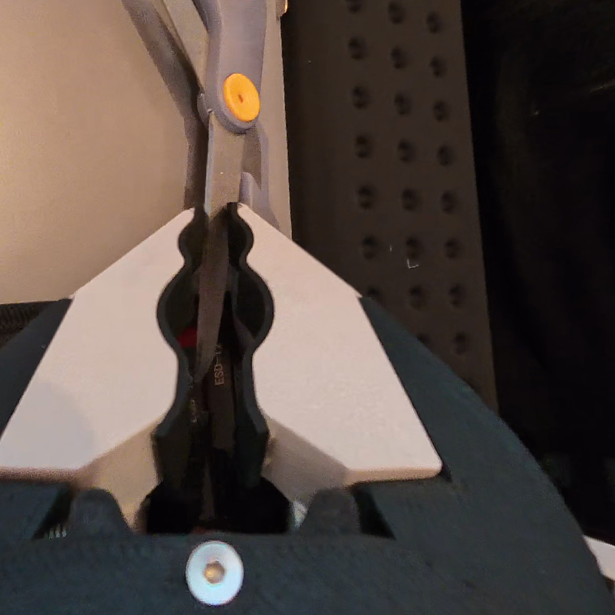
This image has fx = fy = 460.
Operator: I want to know how far the point at (123, 223) is from the camera. Report lengths in centimeters. A rough figure will do. Don't use digits.
Robot: fourteen centimetres
Operator: Guess how far the point at (300, 137) is from the lens. Report lengths in centimeters. A rough figure will do. Don't use digits.
Robot: nineteen centimetres
Operator: Would you say the point at (192, 8) lies more than 10 centimetres from where the camera is? Return a boolean.
Robot: true
Operator: Does the camera see the point at (448, 584) at a greater distance than the point at (244, 38)? Return a boolean.
Robot: false
